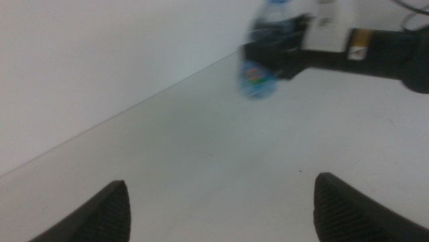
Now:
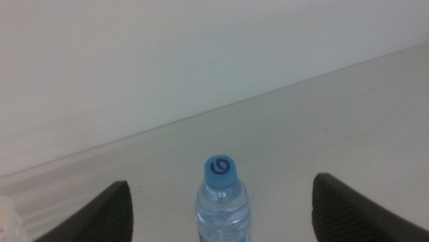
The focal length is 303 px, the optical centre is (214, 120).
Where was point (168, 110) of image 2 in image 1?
[62, 128]
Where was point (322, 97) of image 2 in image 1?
[209, 87]
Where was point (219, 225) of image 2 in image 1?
hidden
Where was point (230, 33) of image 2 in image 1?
[105, 45]
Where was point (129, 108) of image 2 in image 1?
[18, 135]
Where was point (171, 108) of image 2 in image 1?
[65, 126]
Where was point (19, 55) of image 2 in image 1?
out of view
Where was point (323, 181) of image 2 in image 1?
on the gripper
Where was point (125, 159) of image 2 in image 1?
[27, 185]
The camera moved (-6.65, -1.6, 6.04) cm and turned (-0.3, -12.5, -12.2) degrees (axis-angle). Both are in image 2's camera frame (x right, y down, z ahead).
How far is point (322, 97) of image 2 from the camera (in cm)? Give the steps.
Match in image 1: (209, 87)
Lens distortion: small
Without the rotation = (209, 87) rotated by (0.3, 12.5, 12.2) degrees = (283, 91)
Parallax in x = 283 − 322 = -39 px
Pixels from centre = 283 − 214 = 69 px
Depth = (focal length × move right − pixels from centre × move ahead) ÷ parallax = (303 × (-6.65) − 69 × 6.04) ÷ (-39) = (-2014.95 − 416.76) ÷ (-39) = -2431.71 ÷ (-39) = 62.4 cm
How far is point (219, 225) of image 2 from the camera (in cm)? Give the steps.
Match in image 1: hidden, so can't triangulate
Estimated depth ≈ 31.6 cm
